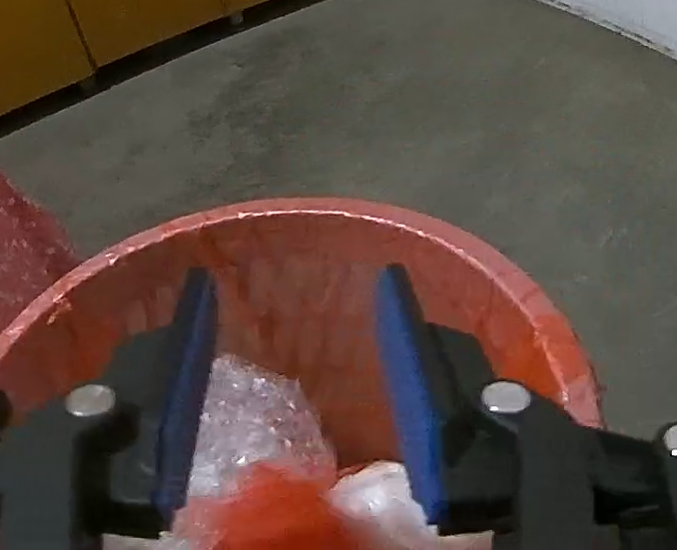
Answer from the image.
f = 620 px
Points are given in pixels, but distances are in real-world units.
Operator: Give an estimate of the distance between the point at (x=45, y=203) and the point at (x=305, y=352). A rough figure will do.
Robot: Just about 113 cm.
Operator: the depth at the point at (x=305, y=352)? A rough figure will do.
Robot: Estimated at 36 cm.
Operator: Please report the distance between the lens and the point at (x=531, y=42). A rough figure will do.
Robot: Estimated at 135 cm.
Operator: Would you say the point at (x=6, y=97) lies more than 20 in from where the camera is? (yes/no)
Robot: yes
